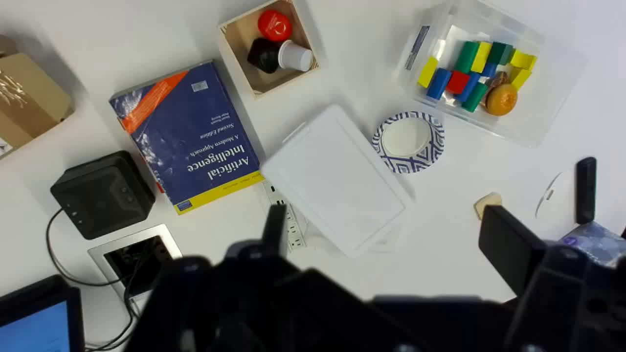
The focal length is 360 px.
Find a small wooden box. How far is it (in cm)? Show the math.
Pixel: (240, 32)
Edge pixels: (238, 61), (304, 30)
Span in the image = √((304 - 238)² + (61 - 30)²) = 73 px
True span ≈ 13.2 cm
Depth = focal length × true span / span in the image = 360 × 13.2 / 73 = 65.1 cm
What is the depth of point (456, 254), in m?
1.00
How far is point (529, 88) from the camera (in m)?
0.82
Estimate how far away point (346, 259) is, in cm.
91.9
